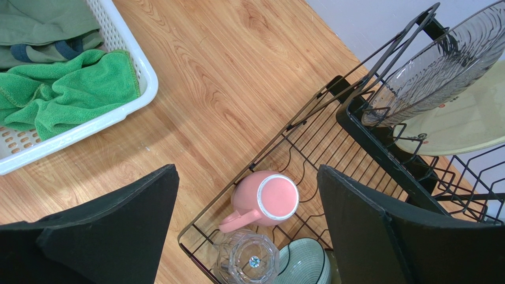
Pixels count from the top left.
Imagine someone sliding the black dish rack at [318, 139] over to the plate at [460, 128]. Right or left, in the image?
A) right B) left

A

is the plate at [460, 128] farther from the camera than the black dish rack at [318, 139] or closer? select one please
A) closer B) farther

A

